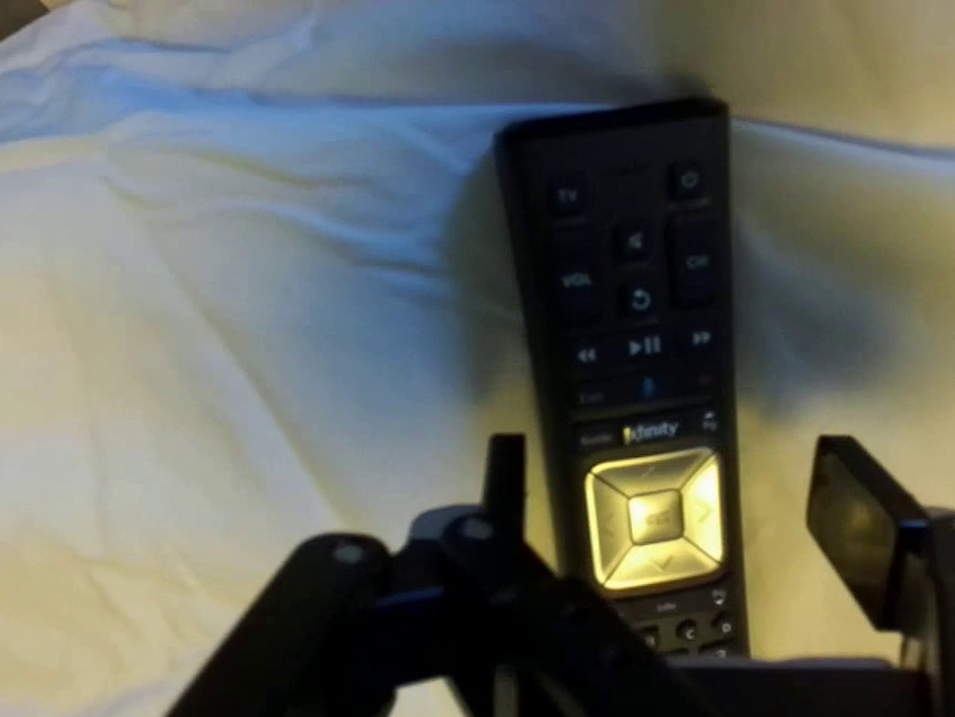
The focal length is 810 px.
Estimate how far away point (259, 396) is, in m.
0.199
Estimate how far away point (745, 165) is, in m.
0.174
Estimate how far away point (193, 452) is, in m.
0.203
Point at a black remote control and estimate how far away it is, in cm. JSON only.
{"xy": [612, 174], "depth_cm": 15.7}
